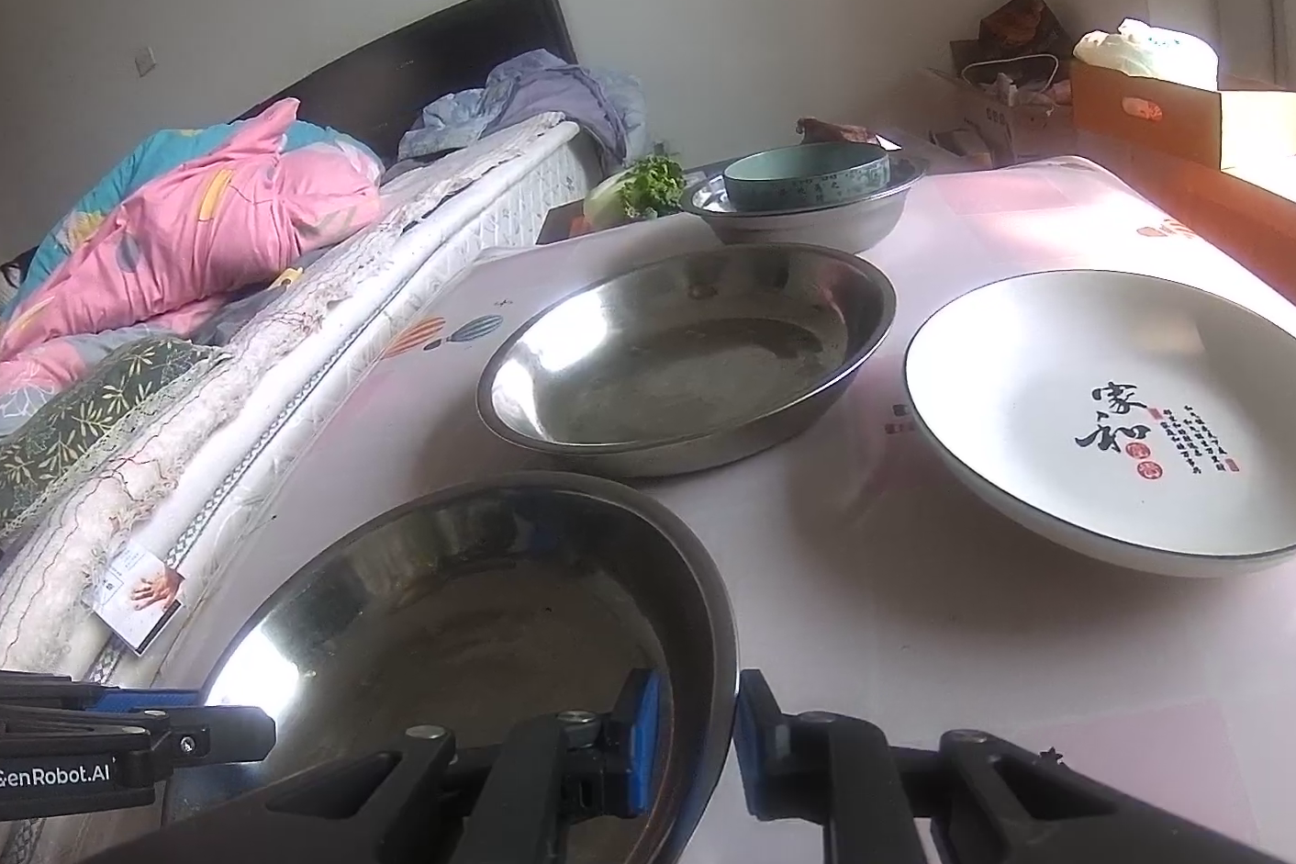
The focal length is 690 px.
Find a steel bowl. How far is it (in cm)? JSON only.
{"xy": [686, 364], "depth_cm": 34.0}
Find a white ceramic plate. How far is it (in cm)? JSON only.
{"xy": [1145, 421], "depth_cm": 22.2}
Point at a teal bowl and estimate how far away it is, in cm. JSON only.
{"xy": [833, 185], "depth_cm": 37.8}
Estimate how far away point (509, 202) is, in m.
1.06
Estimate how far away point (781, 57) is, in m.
1.54
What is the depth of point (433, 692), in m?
0.20
